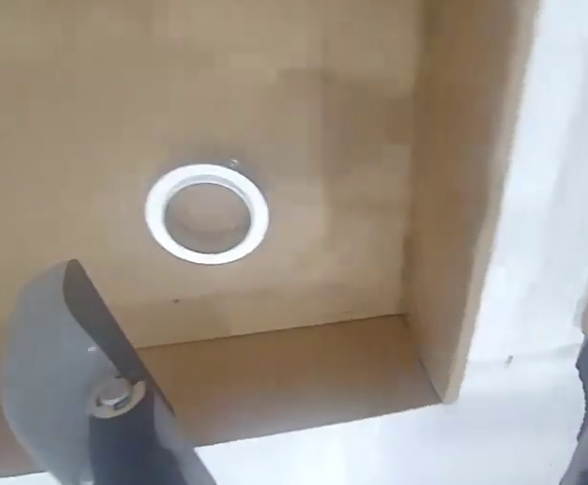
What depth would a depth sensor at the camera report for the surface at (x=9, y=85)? 189 mm
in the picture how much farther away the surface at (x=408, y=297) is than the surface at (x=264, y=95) 55 mm
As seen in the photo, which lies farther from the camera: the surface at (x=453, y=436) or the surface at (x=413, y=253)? The surface at (x=453, y=436)
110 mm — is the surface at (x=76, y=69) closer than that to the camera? Nope
